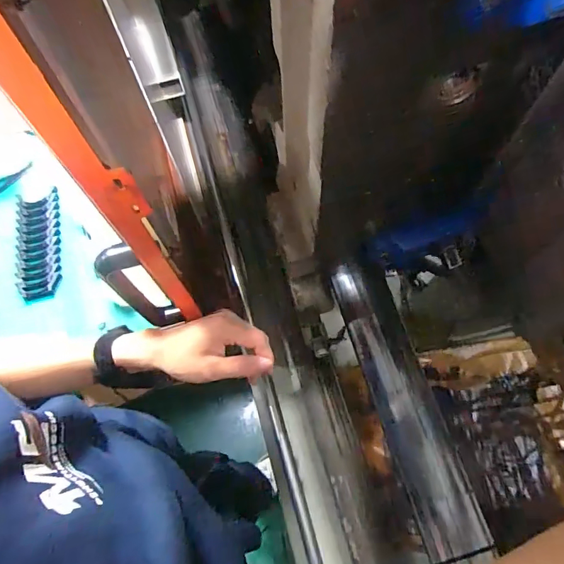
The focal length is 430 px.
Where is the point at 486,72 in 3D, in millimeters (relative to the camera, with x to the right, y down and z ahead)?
(153, -157, 323)

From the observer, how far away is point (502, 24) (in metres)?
0.226

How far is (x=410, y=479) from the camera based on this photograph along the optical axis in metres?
0.497

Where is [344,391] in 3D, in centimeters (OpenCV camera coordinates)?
(8.4, 14.6, 57.6)

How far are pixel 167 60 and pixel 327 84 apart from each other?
28.0 cm

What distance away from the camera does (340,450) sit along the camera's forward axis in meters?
0.560

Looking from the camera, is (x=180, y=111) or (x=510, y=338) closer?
(x=180, y=111)

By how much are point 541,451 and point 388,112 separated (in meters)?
1.231

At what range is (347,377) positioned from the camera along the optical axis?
0.579m

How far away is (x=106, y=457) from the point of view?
417 mm

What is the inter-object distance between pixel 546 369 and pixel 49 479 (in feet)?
4.598

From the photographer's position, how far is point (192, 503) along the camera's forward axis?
0.427 m

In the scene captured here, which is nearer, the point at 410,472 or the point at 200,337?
the point at 200,337

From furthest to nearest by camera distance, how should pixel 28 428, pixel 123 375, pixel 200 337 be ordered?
pixel 123 375
pixel 200 337
pixel 28 428

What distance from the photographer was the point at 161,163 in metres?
0.828

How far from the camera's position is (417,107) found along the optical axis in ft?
1.191

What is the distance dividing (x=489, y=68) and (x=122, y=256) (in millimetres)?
341

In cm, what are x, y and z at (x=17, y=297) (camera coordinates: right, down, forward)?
(-54.0, 3.2, 88.3)

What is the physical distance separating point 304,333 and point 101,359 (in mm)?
249

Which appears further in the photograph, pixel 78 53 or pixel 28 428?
pixel 78 53

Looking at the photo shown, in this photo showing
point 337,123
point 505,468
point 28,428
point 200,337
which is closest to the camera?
point 28,428

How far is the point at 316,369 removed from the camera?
1.965ft

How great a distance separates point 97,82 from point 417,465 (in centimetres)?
74.7
